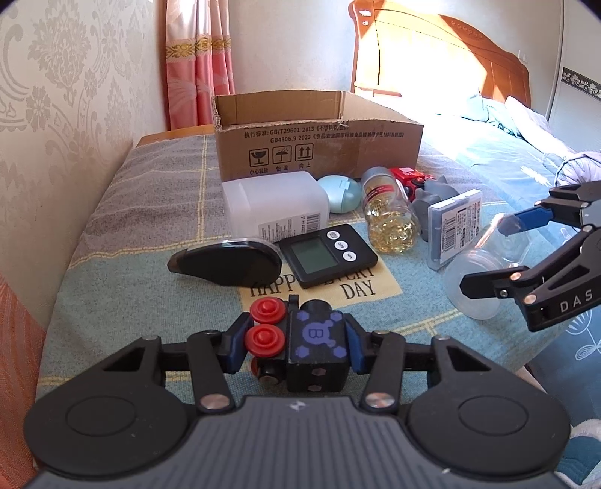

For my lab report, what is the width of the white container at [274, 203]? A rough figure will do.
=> 8 centimeters
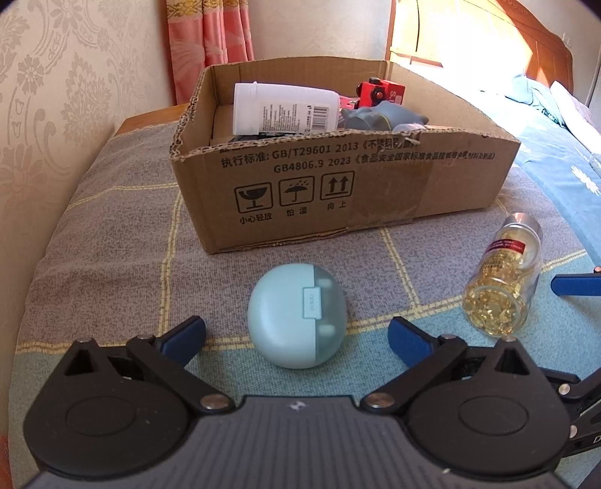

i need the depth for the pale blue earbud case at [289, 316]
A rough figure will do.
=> 13 centimeters
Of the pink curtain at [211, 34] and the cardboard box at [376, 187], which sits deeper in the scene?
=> The pink curtain
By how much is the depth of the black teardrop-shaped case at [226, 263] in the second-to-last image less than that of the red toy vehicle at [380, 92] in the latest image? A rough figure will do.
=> 5 centimeters
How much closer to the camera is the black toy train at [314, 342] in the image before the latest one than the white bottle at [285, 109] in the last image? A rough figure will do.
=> 7 centimeters
